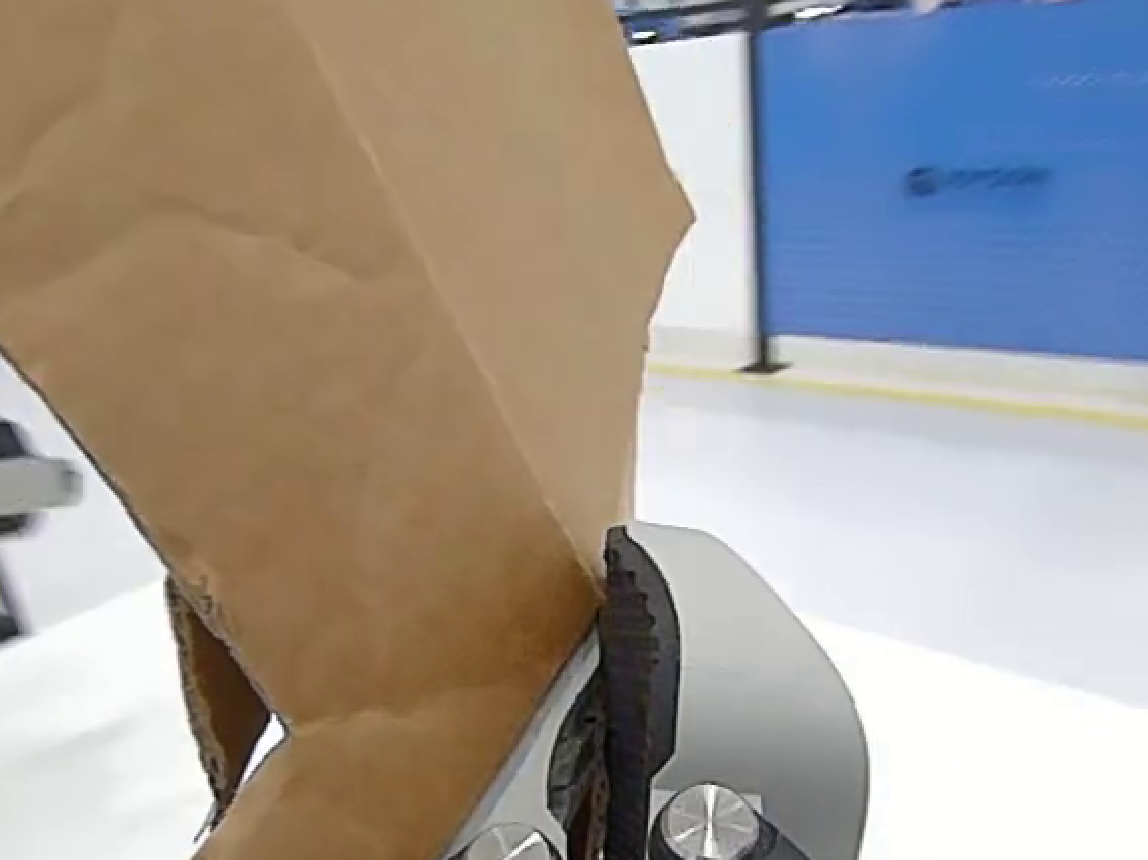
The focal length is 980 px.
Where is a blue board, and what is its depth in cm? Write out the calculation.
Location: (987, 178)
Endpoints: (1019, 351), (1025, 4)
Span in the image = √((1025 − 1019)² + (351 − 4)²) = 347 px
Physical span ≈ 88.1 cm
Distance = focal length × physical span / span in the image = 980 × 88.1 / 347 = 248.8 cm
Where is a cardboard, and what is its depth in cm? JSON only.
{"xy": [297, 178], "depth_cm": 9.0}
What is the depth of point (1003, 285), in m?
2.709
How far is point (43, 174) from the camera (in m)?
0.080
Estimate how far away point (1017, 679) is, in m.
0.480
